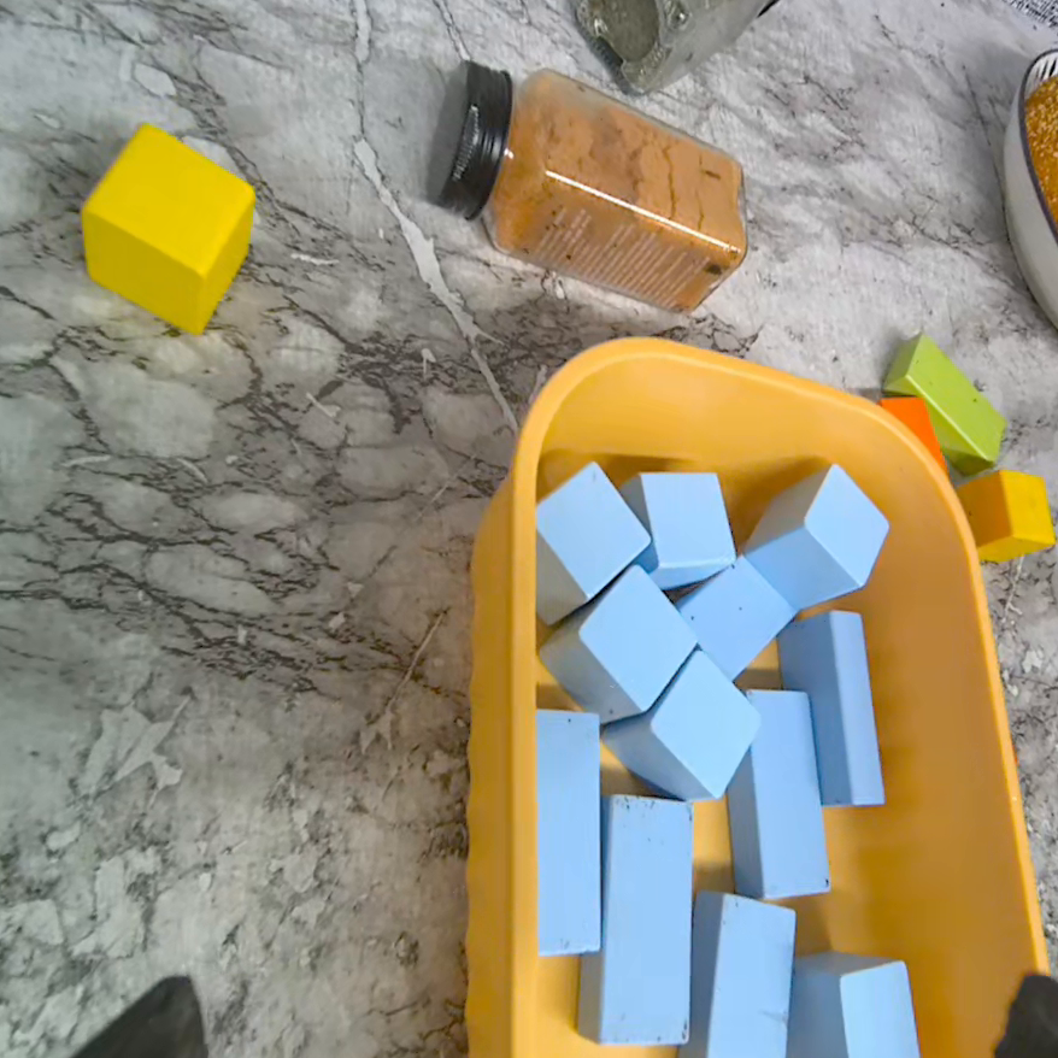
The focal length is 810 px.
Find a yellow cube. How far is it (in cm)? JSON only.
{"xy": [166, 213], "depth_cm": 19.7}
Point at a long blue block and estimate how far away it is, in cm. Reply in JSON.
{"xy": [824, 645], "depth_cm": 27.0}
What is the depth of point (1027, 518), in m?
0.339
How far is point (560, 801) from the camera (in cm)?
21.8
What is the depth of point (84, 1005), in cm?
17.5
